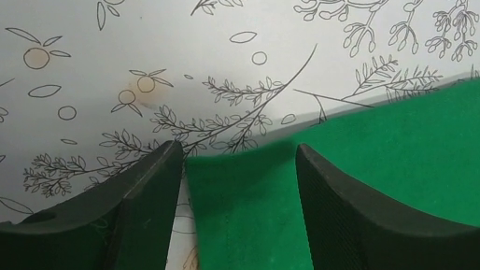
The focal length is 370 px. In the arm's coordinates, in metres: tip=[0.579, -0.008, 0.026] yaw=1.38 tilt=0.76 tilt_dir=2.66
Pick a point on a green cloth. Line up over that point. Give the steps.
Green cloth: pixel (457, 151)
Where the gripper would land: (229, 144)
Error right in the picture ≈ 0.121 m
Error up in the picture ≈ -0.011 m
Picture right, in the arm's axes = (cos(yaw), sin(yaw)) = (cos(1.38), sin(1.38)) = (0.190, 0.982)
Picture up, in the arm's axes = (-sin(yaw), cos(yaw)) = (-0.982, 0.190)
Move = error right × picture right + error up × picture up = 0.121 × (0.190, 0.982) + (-0.011) × (-0.982, 0.190) = (0.034, 0.117) m
Goal = tip + move = (0.579, -0.008) + (0.034, 0.117) = (0.613, 0.109) m
Length of the move = √(0.034² + 0.117²) = 0.122 m
Already lined up (within 0.02 m)? 0.122 ≥ 0.02, so no
